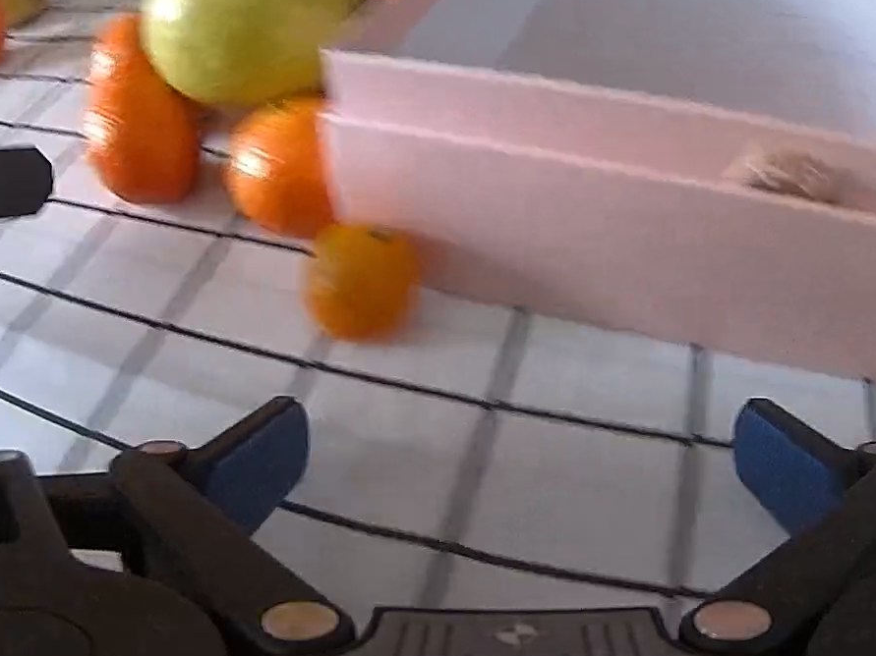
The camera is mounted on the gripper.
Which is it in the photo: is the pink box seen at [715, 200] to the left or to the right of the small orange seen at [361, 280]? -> right
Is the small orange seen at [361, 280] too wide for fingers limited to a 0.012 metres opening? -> yes
